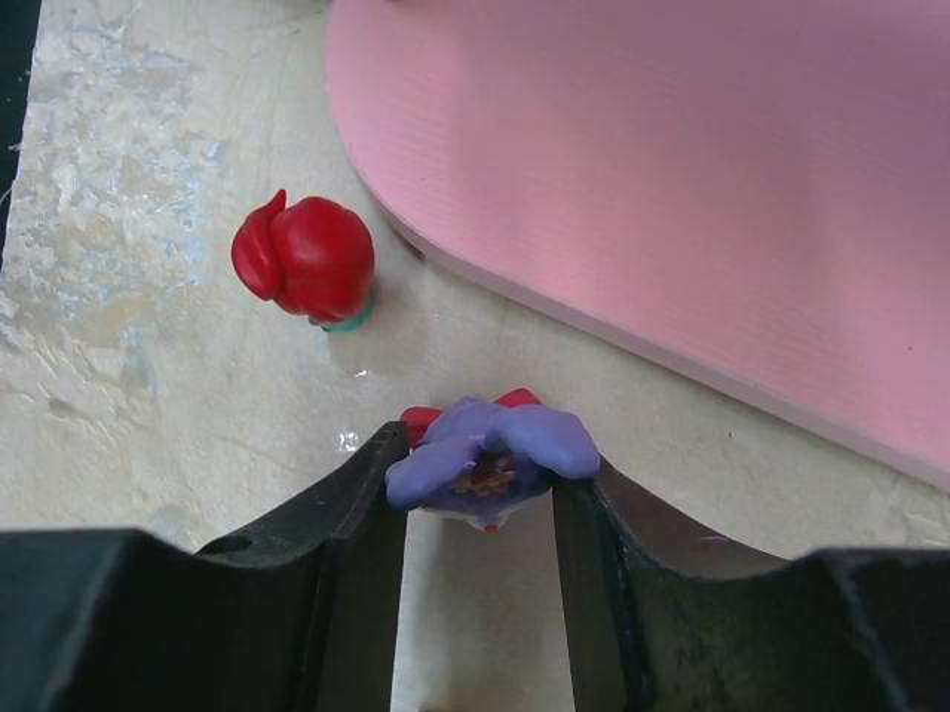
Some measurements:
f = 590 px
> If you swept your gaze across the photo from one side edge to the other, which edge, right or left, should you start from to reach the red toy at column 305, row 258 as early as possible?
left
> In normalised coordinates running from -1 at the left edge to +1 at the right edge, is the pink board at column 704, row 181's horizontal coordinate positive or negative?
positive
